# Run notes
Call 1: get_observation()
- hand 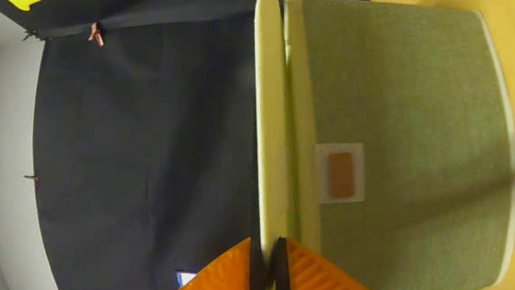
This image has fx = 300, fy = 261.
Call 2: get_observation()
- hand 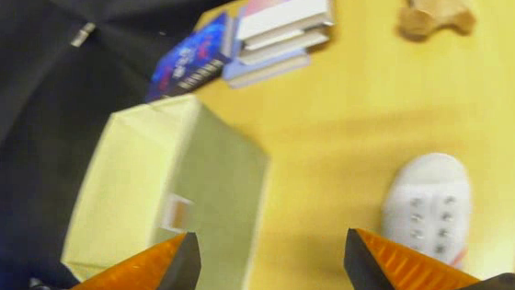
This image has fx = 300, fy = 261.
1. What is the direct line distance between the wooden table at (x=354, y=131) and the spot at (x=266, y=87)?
About 20.7 cm.
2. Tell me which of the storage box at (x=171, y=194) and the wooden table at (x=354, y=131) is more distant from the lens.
The wooden table.
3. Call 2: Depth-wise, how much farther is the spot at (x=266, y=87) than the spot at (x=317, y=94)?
About 7.4 cm.
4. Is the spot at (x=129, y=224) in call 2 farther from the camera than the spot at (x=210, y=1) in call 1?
No.
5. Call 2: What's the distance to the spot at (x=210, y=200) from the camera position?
About 32.6 cm.
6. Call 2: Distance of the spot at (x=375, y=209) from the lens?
About 32.1 cm.
